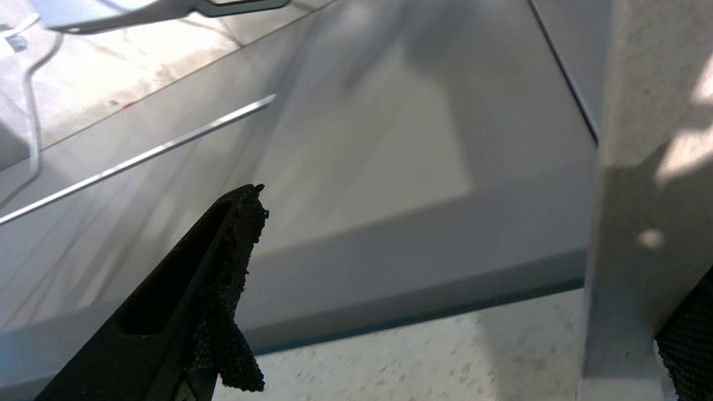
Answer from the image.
For this image, determine the depth of pixel 368,203.
[A] 28.9 centimetres
[B] 45.9 centimetres
[C] 73.0 centimetres
[D] 18.2 centimetres
[A] 28.9 centimetres
Tell me the distance between pixel 541,152 and pixel 143,115.
[A] 78.6 centimetres
[B] 47.7 centimetres
[A] 78.6 centimetres
Guess how far pixel 143,115 is from the lens.
[A] 44.4 centimetres
[B] 23.3 centimetres
[C] 160.6 centimetres
[D] 84.4 centimetres
[D] 84.4 centimetres
Tell me the distance between the camera and pixel 276,370.
[A] 30.5 centimetres
[B] 19.1 centimetres
[B] 19.1 centimetres
Pixel 541,152 and pixel 484,45: which one is nearer to the camera?
[A] pixel 484,45
[B] pixel 541,152
[B] pixel 541,152
Could you estimate how far pixel 490,34 is from the camera?
[A] 22.2 centimetres
[B] 38.8 centimetres
[C] 12.7 centimetres
[D] 67.7 centimetres
[B] 38.8 centimetres
Pixel 153,230: less than 20 centimetres from camera?
[A] Yes
[B] No
[B] No
